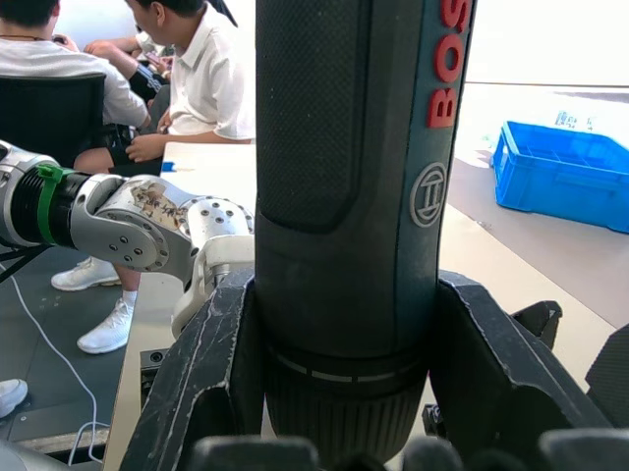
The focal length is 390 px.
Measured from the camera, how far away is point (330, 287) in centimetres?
6.4

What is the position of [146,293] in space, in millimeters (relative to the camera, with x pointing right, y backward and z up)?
(-137, -310, -50)

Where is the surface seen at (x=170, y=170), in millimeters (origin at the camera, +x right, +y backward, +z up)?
(-219, -577, 94)

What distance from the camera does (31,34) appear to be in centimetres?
95.9

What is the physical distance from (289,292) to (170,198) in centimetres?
22.3

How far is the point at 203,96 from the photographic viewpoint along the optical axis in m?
0.998

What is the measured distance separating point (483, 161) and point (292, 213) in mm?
777

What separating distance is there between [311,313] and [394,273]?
0.053 feet

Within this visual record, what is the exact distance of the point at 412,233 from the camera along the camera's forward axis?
0.203ft

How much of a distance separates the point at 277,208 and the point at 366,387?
0.037m

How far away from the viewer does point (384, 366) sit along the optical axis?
0.070 m

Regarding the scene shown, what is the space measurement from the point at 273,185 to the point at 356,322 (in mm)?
27

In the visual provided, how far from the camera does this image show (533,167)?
20.68 inches

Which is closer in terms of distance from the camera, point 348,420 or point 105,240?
point 348,420

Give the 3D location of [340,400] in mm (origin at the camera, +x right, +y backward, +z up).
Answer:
(5, -72, -32)

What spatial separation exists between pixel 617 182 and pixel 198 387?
0.613 meters

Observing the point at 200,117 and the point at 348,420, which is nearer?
the point at 348,420

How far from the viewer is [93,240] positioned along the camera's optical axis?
251 millimetres

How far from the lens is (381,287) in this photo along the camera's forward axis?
6.4 cm

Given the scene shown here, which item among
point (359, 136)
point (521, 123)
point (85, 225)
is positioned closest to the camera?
point (359, 136)

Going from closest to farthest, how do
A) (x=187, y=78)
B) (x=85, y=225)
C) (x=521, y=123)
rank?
(x=85, y=225), (x=521, y=123), (x=187, y=78)

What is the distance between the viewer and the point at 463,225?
1.601ft
